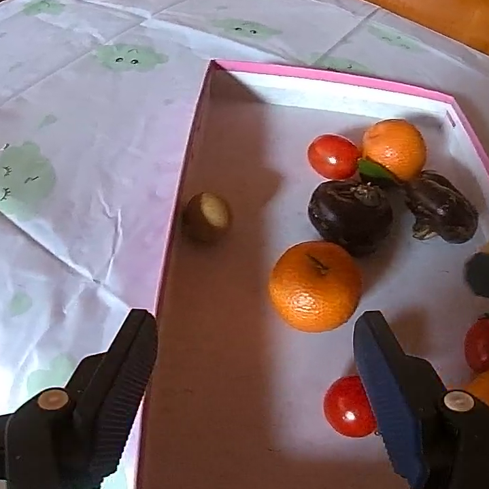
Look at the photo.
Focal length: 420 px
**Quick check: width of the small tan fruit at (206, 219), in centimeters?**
2.3

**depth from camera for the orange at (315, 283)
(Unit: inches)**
6.3

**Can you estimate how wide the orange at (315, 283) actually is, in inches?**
1.5

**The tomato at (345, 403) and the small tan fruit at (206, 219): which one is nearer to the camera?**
tomato

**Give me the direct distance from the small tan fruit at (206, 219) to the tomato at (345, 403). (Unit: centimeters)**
10.1

